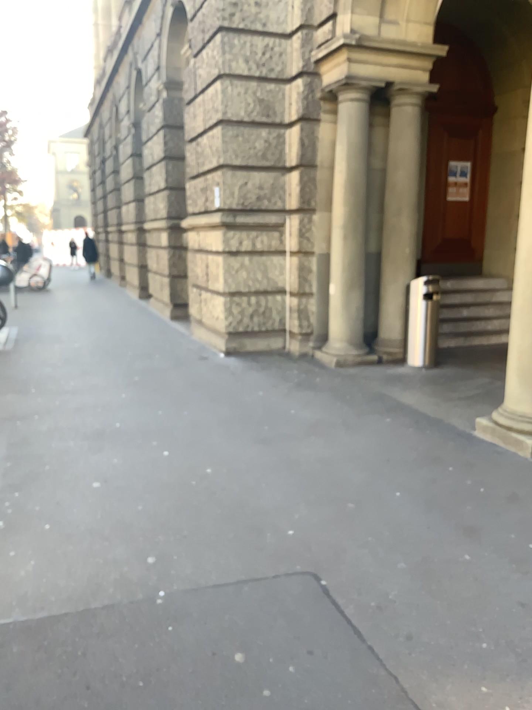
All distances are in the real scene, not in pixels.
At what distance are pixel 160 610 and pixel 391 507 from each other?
4.86 ft

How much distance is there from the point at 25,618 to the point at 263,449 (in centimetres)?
213

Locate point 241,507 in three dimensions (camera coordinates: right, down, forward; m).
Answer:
(-0.13, 0.91, 3.37)

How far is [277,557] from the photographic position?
287 cm

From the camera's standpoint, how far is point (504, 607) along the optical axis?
2.51m

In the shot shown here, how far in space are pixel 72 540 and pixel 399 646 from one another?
64.6 inches

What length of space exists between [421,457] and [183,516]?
173 cm

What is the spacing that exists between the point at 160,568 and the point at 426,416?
2.86m

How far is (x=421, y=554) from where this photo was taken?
9.51 feet

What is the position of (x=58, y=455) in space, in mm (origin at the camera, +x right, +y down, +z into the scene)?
(-1414, 736, 4082)

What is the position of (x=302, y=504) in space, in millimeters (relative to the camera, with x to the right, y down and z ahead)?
(213, 901, 3412)

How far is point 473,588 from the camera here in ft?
8.65

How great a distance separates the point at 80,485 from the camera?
3.61 metres

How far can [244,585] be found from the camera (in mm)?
2641

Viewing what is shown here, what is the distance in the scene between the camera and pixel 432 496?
3.51 metres

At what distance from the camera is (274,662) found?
2.17 meters

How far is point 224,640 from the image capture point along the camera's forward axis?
2.27 metres
